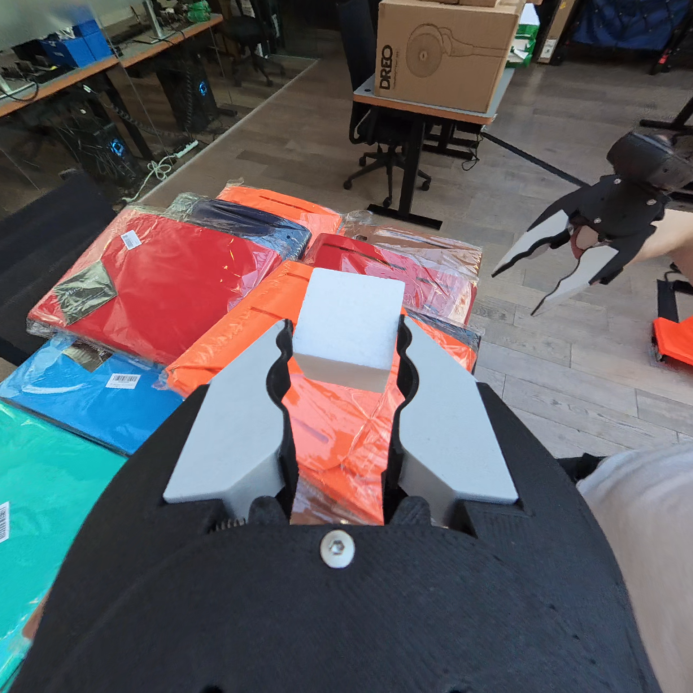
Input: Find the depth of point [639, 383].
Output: about 1.46 m
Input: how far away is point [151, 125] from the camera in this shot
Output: about 2.65 m
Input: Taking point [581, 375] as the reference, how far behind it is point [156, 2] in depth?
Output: about 0.75 m
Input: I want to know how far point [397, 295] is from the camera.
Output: about 0.15 m
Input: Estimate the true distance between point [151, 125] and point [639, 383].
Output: about 4.10 m
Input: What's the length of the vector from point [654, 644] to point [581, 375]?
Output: about 1.55 m
